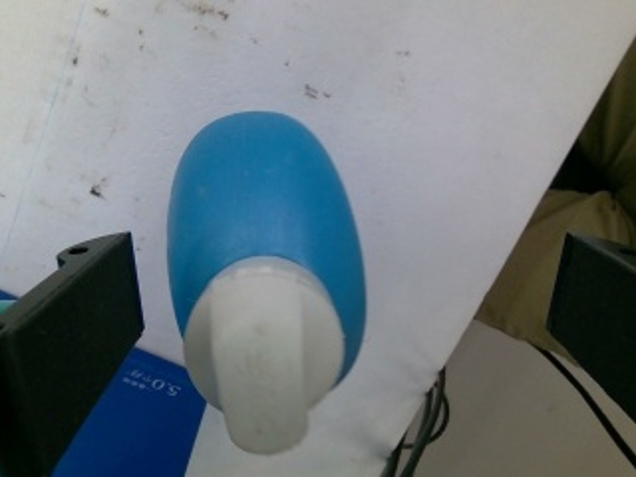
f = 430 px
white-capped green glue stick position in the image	Not found.
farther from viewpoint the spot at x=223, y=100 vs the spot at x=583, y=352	The spot at x=223, y=100.
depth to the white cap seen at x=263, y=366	0.08 metres.
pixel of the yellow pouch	No yellow pouch in this image.
